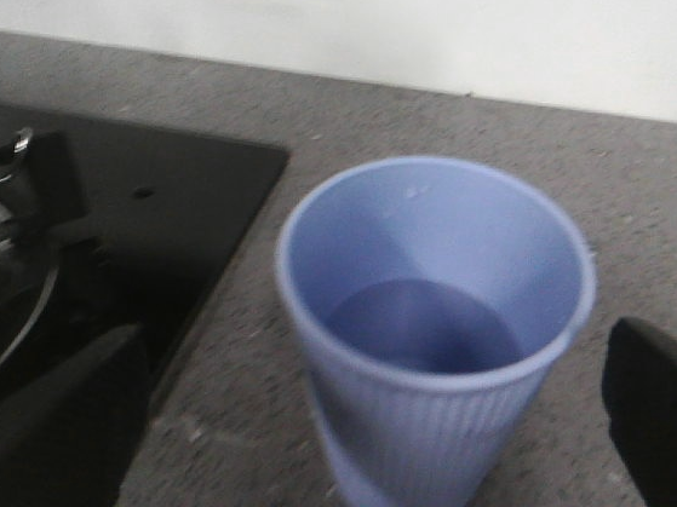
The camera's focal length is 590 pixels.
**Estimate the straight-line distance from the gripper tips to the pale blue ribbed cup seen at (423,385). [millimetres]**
20

